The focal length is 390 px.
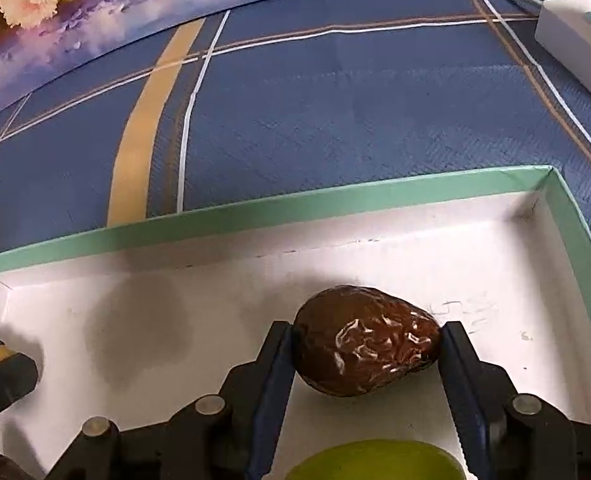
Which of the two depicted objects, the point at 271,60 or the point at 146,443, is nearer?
the point at 146,443

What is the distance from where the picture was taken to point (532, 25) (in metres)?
0.198

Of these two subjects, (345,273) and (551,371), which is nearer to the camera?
(551,371)

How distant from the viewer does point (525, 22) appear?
201 millimetres

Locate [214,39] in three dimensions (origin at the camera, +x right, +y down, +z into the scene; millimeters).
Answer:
(-64, -144, 255)

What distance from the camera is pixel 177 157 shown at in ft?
0.634

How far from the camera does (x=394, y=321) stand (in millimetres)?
104

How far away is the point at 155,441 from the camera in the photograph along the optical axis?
72 millimetres

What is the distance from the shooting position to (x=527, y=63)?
0.593 feet

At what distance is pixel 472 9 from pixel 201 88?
19.0 centimetres

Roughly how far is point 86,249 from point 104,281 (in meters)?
0.020

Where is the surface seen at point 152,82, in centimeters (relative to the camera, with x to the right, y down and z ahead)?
(-10.2, -10.7, 24.3)

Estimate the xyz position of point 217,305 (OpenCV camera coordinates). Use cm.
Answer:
(-3.1, 2.6, 15.2)

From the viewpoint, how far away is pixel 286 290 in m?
0.147

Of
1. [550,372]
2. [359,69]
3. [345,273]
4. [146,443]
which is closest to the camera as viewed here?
[146,443]

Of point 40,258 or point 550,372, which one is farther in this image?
point 40,258

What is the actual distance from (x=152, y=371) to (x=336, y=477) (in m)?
0.091

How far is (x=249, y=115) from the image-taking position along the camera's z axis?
19.8 centimetres

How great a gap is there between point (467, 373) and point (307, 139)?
0.131 m

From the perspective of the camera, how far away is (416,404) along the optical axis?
11.6 cm

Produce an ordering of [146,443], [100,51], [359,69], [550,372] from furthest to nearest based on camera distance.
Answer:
[100,51] → [359,69] → [550,372] → [146,443]

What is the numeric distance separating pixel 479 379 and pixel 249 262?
102 mm

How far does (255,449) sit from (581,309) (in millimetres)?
110
